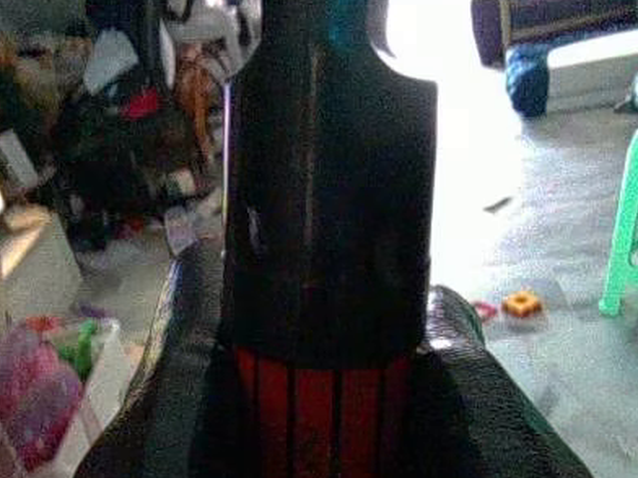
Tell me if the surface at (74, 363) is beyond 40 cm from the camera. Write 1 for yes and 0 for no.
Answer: 1
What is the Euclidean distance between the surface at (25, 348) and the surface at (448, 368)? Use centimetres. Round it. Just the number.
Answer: 93
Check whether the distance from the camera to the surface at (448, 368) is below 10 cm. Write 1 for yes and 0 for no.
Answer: 1
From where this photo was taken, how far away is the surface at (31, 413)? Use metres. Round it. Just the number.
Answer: 0.84
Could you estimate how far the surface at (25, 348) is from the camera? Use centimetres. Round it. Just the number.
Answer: 88
